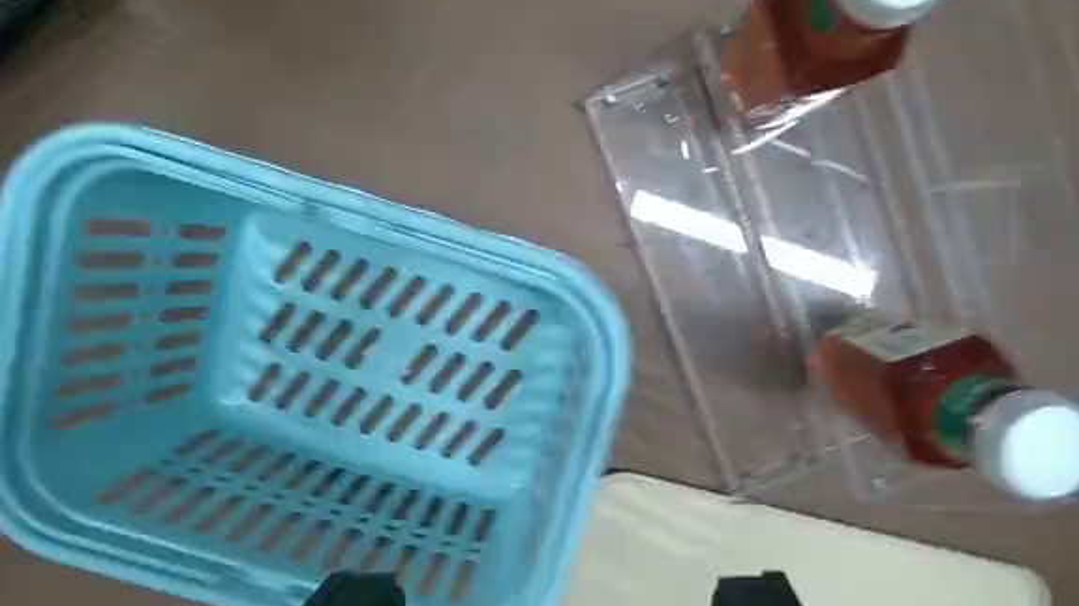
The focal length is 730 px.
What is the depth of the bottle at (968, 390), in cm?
34.4
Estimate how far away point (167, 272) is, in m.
0.462
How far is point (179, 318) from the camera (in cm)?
49.1
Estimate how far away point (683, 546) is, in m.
0.569
